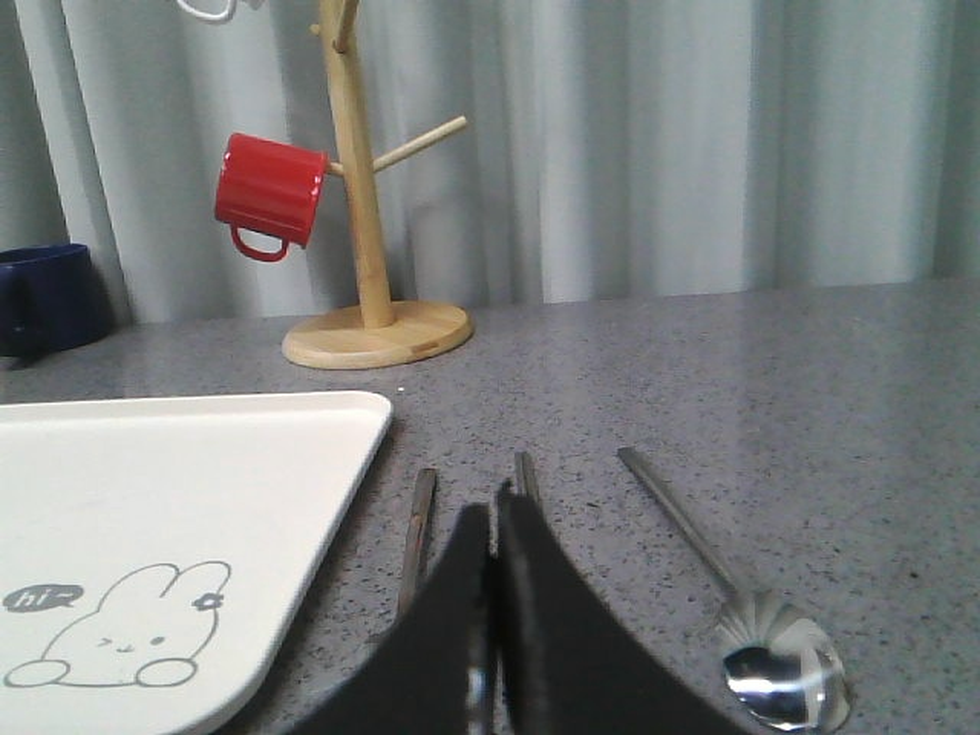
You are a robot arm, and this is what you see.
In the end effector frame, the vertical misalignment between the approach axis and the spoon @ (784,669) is 104 millimetres down.
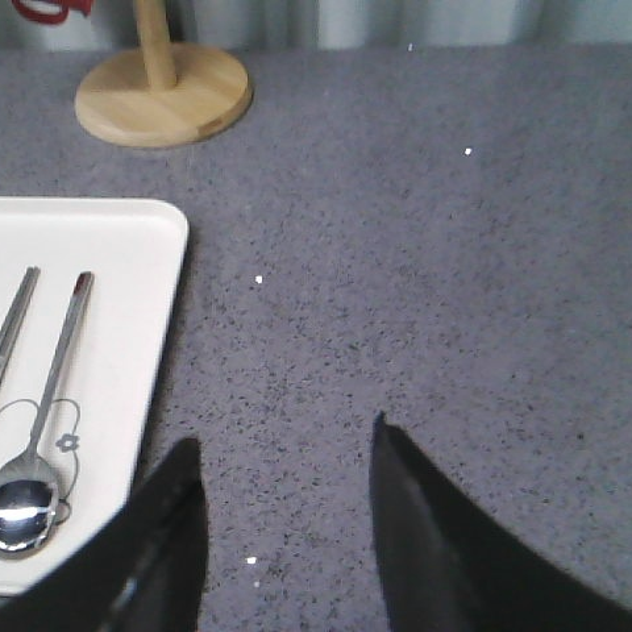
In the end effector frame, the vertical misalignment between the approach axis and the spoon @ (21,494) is 125 millimetres down.
